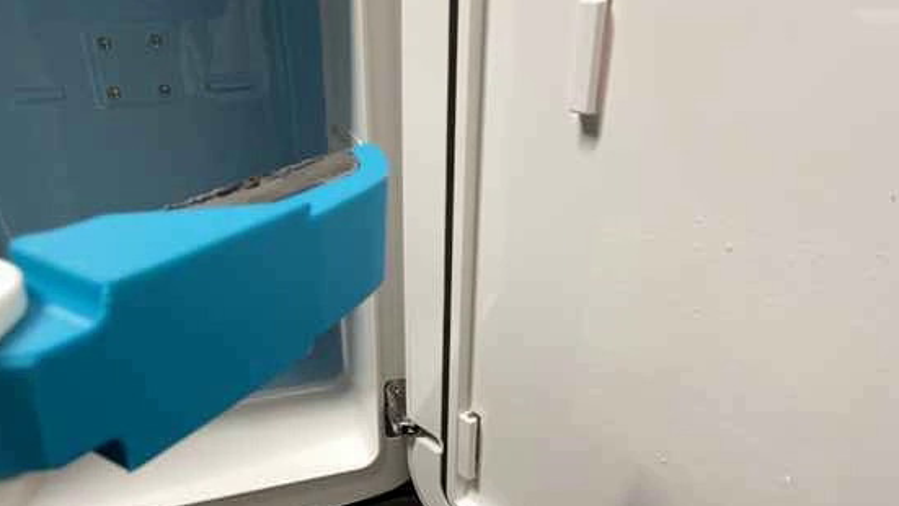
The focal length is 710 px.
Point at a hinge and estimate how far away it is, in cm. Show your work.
Pixel: (397, 423)
Edges: (397, 378), (403, 435)
Size in pixels = sqrt((403 - 397)^2 + (435 - 378)^2) = 57 px
Actual size: about 3.0 cm
Distance = focal length * actual size / size in pixels = 710 * 3.0 / 57 = 37.4 cm
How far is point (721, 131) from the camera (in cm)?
19.7
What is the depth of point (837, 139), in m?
0.176
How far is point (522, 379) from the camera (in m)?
0.288
